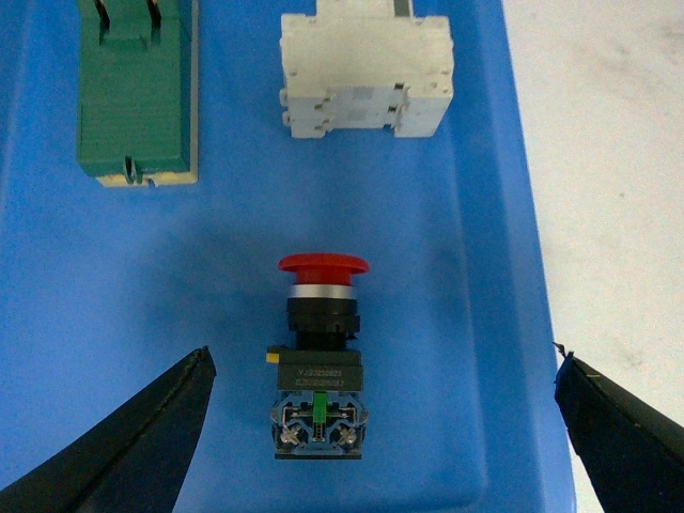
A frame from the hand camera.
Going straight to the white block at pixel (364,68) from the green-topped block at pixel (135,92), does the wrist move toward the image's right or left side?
right
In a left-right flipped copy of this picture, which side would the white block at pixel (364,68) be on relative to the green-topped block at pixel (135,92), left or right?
left
